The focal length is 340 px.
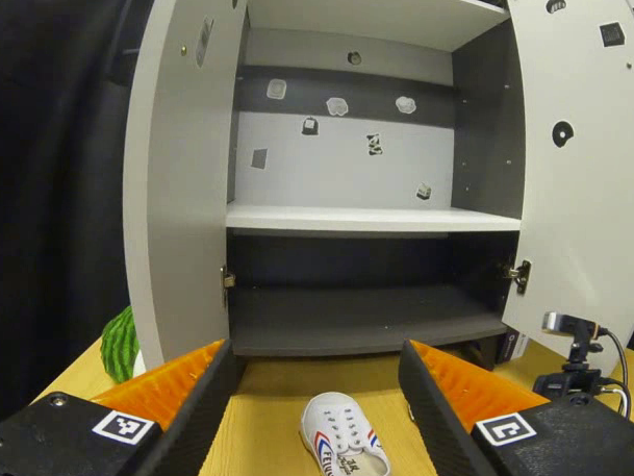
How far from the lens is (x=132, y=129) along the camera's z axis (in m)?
0.131

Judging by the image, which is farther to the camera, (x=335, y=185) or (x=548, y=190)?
(x=335, y=185)

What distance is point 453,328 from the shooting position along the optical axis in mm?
468

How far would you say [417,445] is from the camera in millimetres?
336

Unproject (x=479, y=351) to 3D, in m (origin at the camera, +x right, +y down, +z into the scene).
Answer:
(0.299, 0.250, 0.538)

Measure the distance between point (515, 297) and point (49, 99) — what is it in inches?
38.89

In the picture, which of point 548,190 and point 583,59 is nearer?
point 583,59

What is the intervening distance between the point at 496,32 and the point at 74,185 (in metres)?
1.031

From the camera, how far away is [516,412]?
0.238 ft

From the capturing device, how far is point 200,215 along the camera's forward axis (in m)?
0.251

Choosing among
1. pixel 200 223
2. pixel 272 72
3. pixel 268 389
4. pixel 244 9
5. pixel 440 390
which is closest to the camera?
pixel 440 390

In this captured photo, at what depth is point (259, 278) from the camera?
67.1 cm

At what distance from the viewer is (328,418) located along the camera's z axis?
0.361m

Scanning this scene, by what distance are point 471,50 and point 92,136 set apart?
96.0cm

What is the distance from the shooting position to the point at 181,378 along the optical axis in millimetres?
113

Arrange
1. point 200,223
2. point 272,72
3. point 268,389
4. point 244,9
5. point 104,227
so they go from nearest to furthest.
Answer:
point 200,223, point 244,9, point 268,389, point 272,72, point 104,227

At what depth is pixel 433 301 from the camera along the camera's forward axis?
0.584 meters

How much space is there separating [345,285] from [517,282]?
0.339m

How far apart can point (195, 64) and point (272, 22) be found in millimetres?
503

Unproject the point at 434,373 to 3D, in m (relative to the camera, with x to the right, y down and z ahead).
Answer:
(0.046, 0.063, 0.118)

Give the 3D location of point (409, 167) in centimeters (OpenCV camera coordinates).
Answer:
(20.0, -16.9, 67.8)

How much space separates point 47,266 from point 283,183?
1.975 ft

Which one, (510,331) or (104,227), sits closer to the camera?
(510,331)
